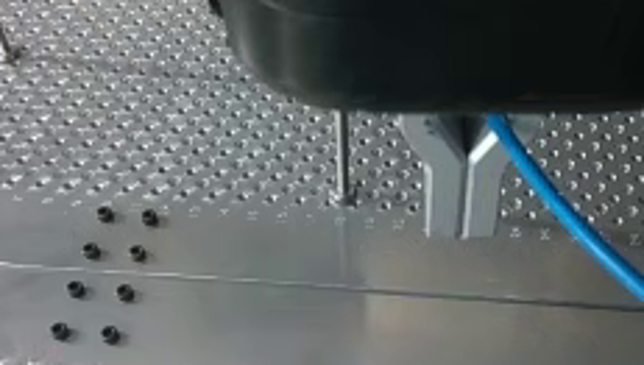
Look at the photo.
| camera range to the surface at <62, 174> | 0.618 m |
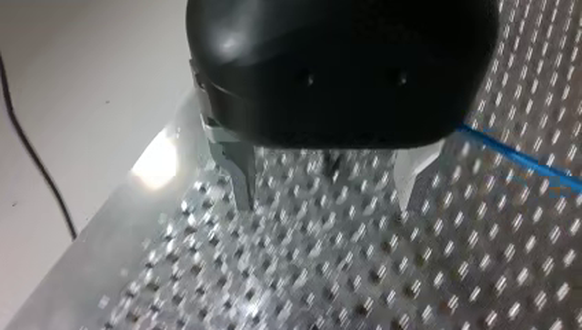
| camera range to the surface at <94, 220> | 0.289 m |
